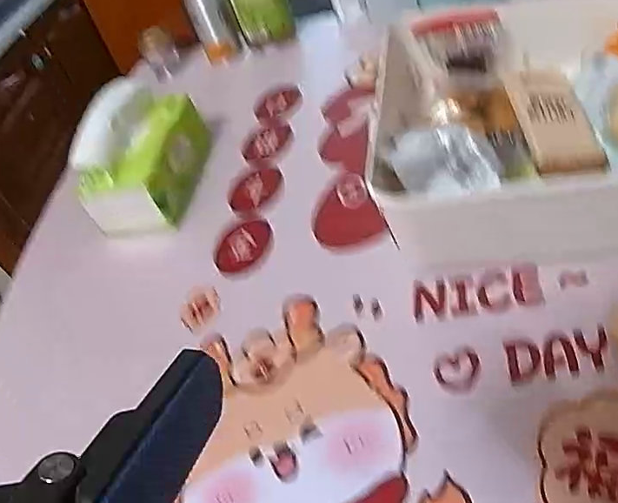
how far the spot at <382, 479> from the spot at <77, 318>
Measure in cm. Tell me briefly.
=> ~32.9 centimeters
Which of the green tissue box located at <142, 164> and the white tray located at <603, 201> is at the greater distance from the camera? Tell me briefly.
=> The green tissue box sits farther back.
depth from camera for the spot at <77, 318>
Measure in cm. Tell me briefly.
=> The depth is 48.4 centimeters.
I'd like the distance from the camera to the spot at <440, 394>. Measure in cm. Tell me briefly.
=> 32.9 centimeters.
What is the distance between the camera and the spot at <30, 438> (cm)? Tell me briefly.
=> Around 41.3 centimeters.
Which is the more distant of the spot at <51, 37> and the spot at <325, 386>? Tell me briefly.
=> The spot at <51, 37>, by depth.
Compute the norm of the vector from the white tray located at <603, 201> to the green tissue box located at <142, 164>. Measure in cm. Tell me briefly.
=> It comes to 39.2 centimeters.
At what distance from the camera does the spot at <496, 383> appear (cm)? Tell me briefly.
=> It's about 31.9 centimeters away.
